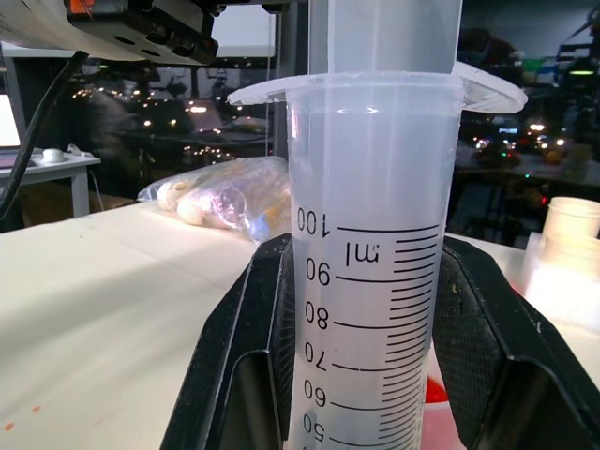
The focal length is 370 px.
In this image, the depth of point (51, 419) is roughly 27 centimetres.
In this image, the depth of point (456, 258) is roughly 8 centimetres.
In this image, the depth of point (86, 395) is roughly 29 centimetres.
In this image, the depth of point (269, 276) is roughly 7 centimetres.
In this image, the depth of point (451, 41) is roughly 7 centimetres.
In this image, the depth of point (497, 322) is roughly 6 centimetres.
